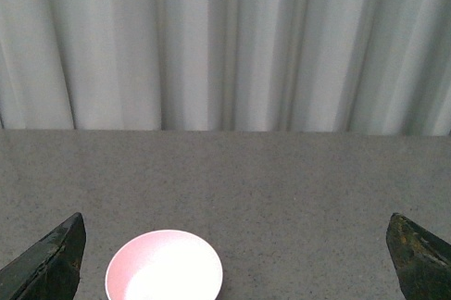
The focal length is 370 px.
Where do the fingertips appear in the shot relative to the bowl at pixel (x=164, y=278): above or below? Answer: above
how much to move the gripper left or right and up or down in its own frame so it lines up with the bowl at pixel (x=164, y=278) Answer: 49 mm left, 288 mm down
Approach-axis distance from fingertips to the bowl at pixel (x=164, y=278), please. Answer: 217 mm
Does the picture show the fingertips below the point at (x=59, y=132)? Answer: yes
